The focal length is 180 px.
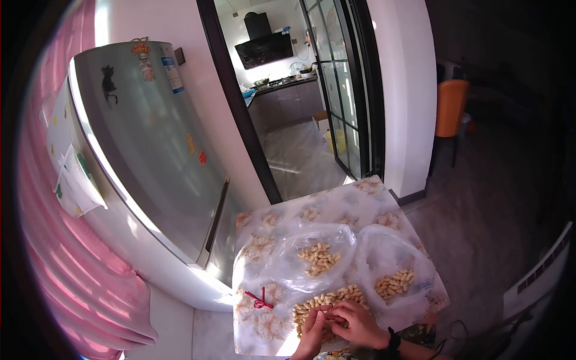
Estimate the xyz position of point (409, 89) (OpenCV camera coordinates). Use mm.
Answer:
(580, -455, 752)

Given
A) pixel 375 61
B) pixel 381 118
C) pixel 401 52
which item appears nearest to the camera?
pixel 401 52

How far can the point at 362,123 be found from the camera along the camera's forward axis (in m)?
1.026

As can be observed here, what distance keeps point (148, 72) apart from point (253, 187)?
2.581 feet

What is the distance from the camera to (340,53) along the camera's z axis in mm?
1216

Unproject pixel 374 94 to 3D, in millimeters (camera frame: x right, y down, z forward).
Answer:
(414, -445, 872)

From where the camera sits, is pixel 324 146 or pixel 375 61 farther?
pixel 324 146

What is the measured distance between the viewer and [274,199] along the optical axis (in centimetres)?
112.8

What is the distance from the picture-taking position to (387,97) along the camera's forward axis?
2.803ft

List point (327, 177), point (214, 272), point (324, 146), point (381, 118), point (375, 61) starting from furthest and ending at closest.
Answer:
1. point (324, 146)
2. point (327, 177)
3. point (381, 118)
4. point (375, 61)
5. point (214, 272)

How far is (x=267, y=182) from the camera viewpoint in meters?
1.060

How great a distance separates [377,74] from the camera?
30.96 inches

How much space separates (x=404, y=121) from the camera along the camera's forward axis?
86.1 centimetres

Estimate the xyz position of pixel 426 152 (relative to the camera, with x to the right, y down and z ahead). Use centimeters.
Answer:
(83.5, -15.6, 98.0)

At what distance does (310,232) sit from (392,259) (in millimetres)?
268

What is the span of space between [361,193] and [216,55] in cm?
88.3

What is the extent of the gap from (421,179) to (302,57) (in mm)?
2723

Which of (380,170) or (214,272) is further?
(380,170)

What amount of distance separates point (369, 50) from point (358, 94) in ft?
0.896

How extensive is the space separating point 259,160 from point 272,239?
0.479 metres

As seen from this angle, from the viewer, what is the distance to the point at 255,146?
36.63 inches

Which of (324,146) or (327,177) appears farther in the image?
(324,146)

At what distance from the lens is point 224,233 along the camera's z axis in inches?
25.63
